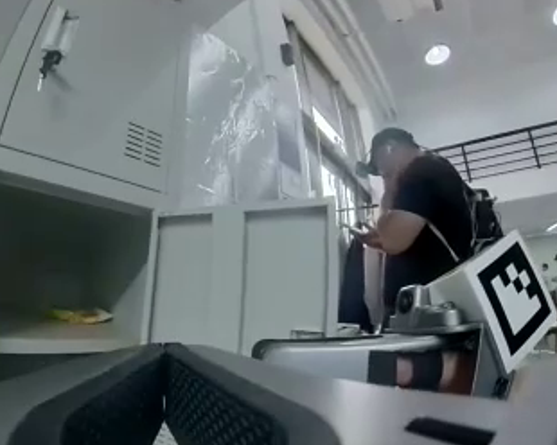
Input: So how far away from us is the spot at pixel 230,235 in this picture, in inches? Digits only.
Output: 14.1
Input: Where along the depth axis is the spot at pixel 135,293, counting from the camera, in inches? Digits only.
Output: 18.1
Input: Camera distance of the spot at pixel 126,187, in inches? Digits only.
Output: 13.6
